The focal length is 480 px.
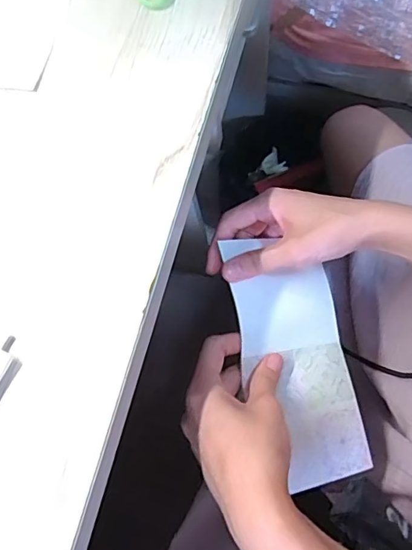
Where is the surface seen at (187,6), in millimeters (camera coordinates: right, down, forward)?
(-13, -201, 341)

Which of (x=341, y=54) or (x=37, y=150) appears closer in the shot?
(x=37, y=150)

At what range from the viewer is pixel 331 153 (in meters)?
0.711

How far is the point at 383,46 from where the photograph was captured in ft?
2.054

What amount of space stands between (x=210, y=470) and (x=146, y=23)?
31.3 centimetres

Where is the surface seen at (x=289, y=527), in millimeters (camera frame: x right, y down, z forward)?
(46, 136, 280)

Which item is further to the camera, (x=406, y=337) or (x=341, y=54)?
(x=341, y=54)

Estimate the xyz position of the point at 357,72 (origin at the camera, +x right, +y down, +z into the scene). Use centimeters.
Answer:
(23.2, -30.9, 69.8)

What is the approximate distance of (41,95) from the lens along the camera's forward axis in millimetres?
335

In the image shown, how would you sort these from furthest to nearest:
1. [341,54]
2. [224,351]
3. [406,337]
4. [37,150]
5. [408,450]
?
[341,54]
[406,337]
[408,450]
[224,351]
[37,150]

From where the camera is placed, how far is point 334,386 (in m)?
0.408

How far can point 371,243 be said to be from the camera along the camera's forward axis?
1.191 feet

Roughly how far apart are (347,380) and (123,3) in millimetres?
351

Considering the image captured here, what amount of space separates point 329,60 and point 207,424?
58.8 cm

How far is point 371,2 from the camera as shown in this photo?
602 millimetres

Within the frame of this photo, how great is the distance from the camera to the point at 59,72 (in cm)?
33.7

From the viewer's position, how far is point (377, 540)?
31.1 centimetres

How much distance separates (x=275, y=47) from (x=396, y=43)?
0.180 metres

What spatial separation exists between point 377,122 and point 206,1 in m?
0.357

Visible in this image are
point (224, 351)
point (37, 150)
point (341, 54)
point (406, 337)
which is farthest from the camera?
point (341, 54)

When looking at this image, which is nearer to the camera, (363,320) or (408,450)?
(408,450)

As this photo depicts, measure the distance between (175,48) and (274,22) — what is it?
1.329ft

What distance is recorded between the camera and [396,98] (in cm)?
73.1
